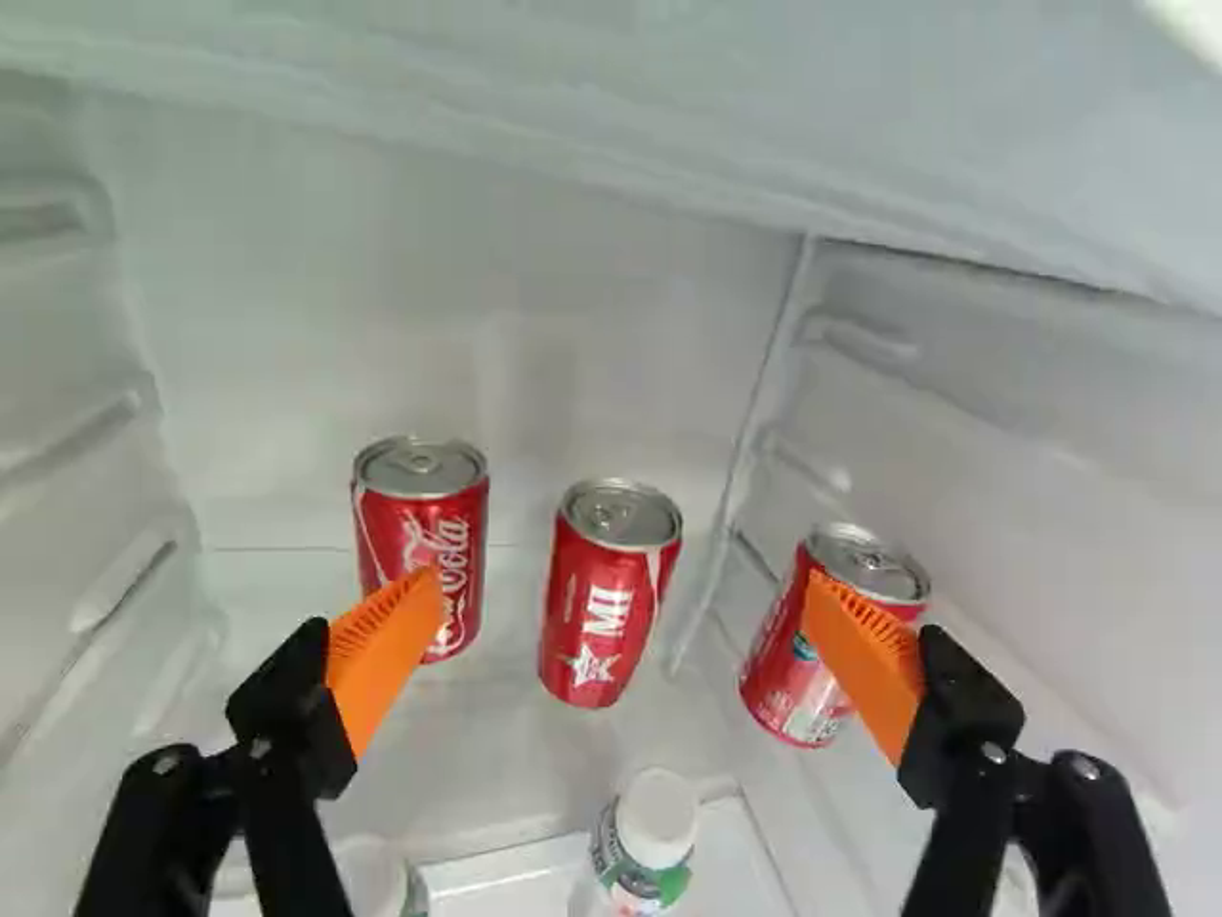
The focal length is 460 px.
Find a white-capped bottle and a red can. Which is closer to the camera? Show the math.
White-capped bottle: at (657, 822), depth ≈ 22.0 cm
Red can: at (610, 598), depth ≈ 19.1 cm
Comparison: 19.1 < 22.0
Closer to the camera: red can
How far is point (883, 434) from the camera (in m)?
0.258
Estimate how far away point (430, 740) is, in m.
0.355
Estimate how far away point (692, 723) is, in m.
0.413
